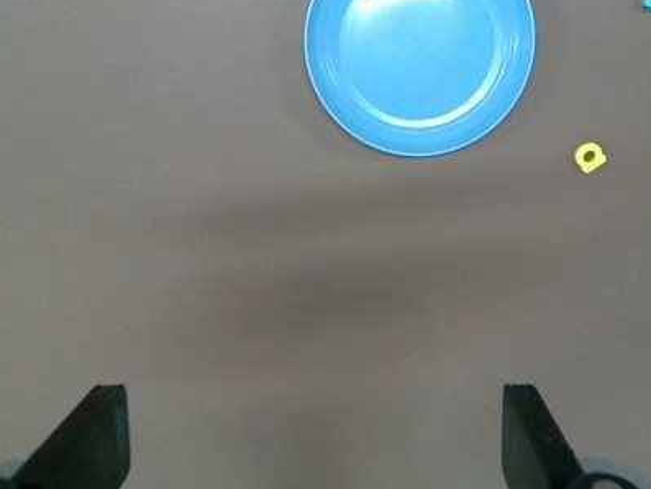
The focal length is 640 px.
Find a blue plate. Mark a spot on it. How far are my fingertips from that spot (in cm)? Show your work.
Where the fingertips would meet: at (317, 398), depth ≈ 16.4 cm
Blue plate: at (420, 23), depth ≈ 55.5 cm
Forward = object depth - fingertip depth = 55.5 - 16.4 = 39.1 cm
Right of the fingertips ≈ 6.5 cm
Down from the fingertips ≈ -17.9 cm
Total distance = √(forward² + right² + down²) = √(39.1² + 6.5² + (-17.9)²) = 43.5 cm
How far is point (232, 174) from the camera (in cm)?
58.1
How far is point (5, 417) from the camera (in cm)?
61.8
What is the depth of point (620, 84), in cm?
57.3
